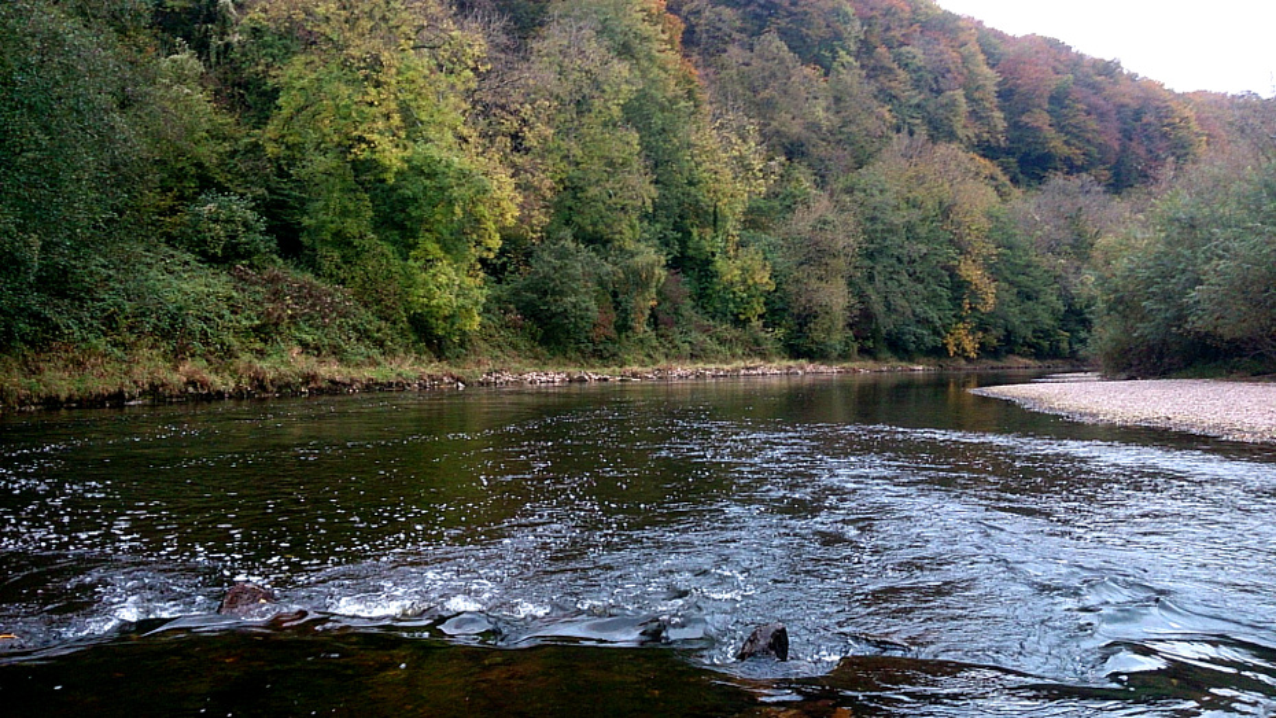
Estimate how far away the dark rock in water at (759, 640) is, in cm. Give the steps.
Edge pixels: (736, 653), (788, 653)
Actual size: about 35.8 cm
Apparent size = 788 - 736 = 52 px
Focal length: about 890 px
Depth = focal length * actual size / apparent size = 890 * 35.8 / 52 = 612.7 cm
